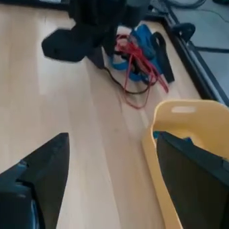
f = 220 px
With the gripper as reference, the yellow basket near <204, 141> sits to the right.
Moving straight along its axis, the tool tip reaches the level of the yellow basket near <204, 141> after 23.5 cm.
